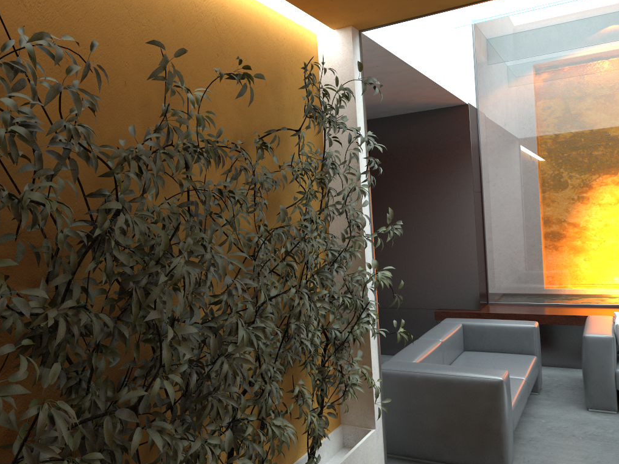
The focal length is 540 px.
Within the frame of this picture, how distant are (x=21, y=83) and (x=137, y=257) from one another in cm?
64

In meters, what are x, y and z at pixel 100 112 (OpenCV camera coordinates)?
(-0.78, -0.44, 2.01)

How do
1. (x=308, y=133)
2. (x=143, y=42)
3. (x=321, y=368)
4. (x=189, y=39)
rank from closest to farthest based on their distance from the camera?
1. (x=143, y=42)
2. (x=189, y=39)
3. (x=321, y=368)
4. (x=308, y=133)

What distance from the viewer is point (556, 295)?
20.7 ft

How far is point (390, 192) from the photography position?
673 centimetres

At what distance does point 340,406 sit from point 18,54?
283 cm

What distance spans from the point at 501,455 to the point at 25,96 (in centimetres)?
345

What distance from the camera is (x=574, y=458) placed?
377cm

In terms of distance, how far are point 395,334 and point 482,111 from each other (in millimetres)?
2960

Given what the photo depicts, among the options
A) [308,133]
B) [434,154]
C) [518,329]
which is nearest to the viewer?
[308,133]

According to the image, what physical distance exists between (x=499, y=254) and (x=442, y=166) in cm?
130

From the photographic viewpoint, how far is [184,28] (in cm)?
244

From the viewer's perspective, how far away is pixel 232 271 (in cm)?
267

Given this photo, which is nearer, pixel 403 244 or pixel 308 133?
pixel 308 133

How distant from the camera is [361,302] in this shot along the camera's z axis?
10.3 feet

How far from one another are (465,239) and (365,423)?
11.0ft

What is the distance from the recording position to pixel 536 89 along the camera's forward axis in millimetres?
6299

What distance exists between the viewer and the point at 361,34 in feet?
11.9

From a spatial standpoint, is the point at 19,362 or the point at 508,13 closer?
the point at 19,362

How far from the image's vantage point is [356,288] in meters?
3.52

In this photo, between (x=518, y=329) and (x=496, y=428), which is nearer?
(x=496, y=428)

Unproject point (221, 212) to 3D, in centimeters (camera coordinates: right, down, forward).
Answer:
(-34, -7, 210)

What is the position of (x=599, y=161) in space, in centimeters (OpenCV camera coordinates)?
(324, -79, 602)
